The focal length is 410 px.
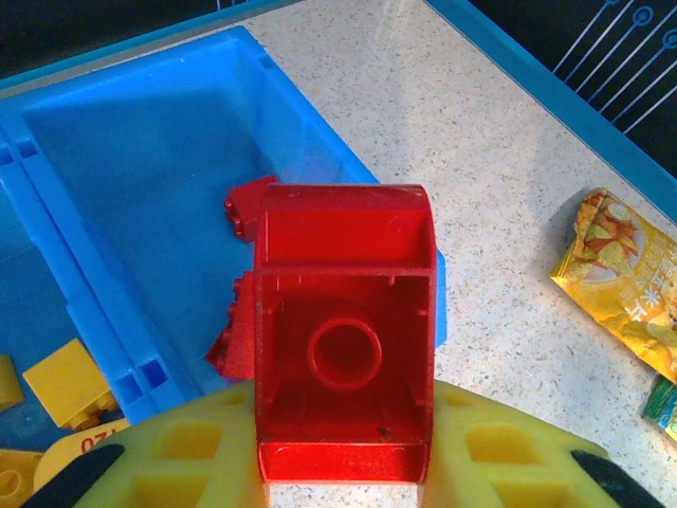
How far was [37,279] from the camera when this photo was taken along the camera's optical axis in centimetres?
27.9

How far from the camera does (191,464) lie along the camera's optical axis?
61 mm

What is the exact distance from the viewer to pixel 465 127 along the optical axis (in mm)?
421

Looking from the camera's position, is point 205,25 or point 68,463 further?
point 205,25

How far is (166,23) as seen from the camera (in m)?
0.428

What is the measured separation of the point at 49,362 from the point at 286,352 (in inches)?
8.65

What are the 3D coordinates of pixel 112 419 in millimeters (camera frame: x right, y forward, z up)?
(-137, 247, -101)

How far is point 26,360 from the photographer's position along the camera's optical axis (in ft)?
0.847

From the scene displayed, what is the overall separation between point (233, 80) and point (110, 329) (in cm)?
18.9

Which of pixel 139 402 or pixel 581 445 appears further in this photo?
pixel 139 402

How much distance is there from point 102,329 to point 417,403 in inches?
5.88

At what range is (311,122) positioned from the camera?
0.808 feet

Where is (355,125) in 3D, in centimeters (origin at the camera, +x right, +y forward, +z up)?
(1.7, 39.7, 12.3)

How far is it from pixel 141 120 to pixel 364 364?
0.249 m

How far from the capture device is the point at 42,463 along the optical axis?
0.212 metres

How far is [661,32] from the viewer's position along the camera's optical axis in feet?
1.314

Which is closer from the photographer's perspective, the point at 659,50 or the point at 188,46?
the point at 188,46
